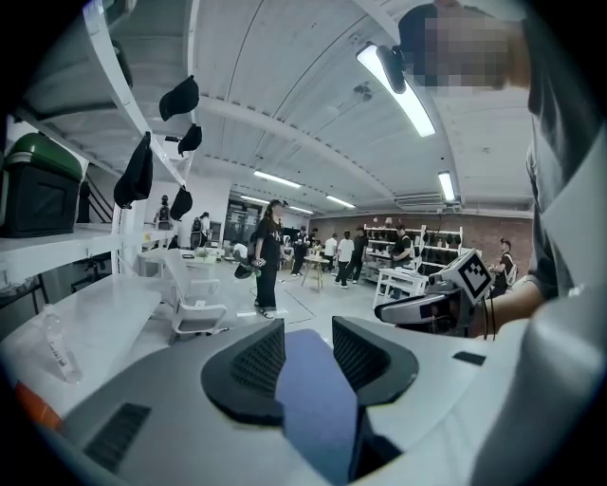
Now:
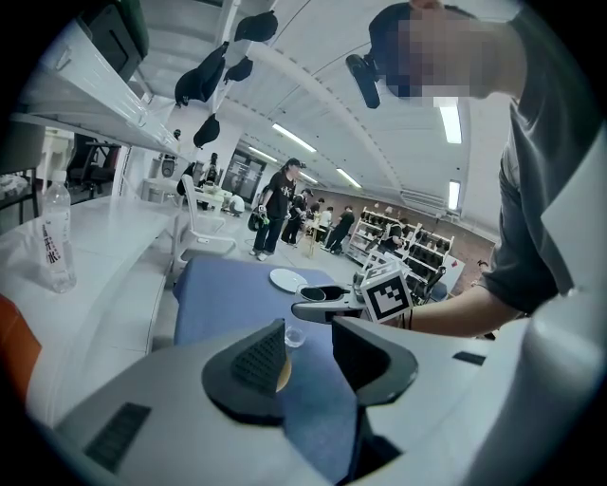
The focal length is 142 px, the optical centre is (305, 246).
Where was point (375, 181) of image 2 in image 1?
[366, 197]
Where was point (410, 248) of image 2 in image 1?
[421, 253]
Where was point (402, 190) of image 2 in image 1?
[396, 197]
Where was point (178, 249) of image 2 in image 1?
[175, 320]
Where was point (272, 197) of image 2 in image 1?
[264, 245]
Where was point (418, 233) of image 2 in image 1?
[425, 235]
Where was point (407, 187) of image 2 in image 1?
[399, 193]
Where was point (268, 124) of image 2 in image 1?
[251, 172]
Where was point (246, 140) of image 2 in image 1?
[236, 189]
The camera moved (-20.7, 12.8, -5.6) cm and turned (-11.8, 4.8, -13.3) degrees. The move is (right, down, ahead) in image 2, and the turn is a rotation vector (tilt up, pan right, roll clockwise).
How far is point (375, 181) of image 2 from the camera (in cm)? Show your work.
In image 1: (366, 197)
Lens distortion: too large to triangulate
Depth by eye ≈ 421.2 cm
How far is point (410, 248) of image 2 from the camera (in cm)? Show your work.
In image 1: (421, 253)
Lens distortion: too large to triangulate
Depth by eye ≈ 347.0 cm
